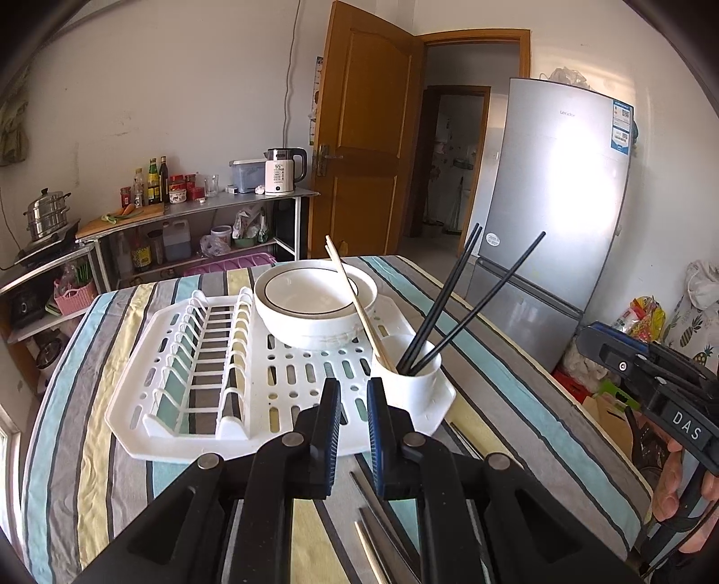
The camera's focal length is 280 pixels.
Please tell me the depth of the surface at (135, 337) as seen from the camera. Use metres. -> Approximately 0.33m.
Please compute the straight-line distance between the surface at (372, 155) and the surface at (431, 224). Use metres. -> Approximately 2.13m.
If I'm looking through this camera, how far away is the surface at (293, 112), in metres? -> Approximately 1.38m.
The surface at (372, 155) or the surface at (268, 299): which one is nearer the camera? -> The surface at (268, 299).
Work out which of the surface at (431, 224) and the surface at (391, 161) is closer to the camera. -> The surface at (391, 161).
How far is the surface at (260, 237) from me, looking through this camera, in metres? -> Approximately 1.56m.
